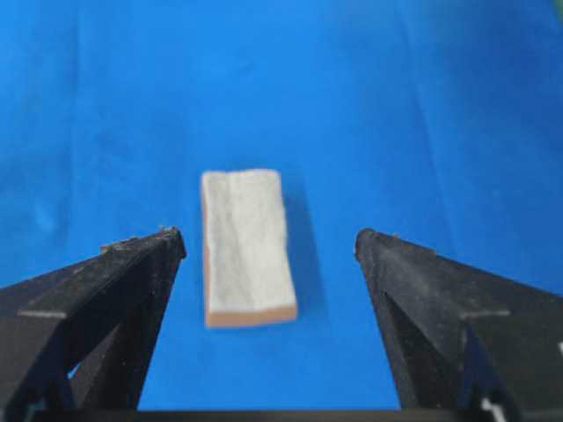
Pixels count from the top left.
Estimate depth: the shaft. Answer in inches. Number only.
not found
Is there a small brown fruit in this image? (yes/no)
no
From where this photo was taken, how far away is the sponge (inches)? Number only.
15
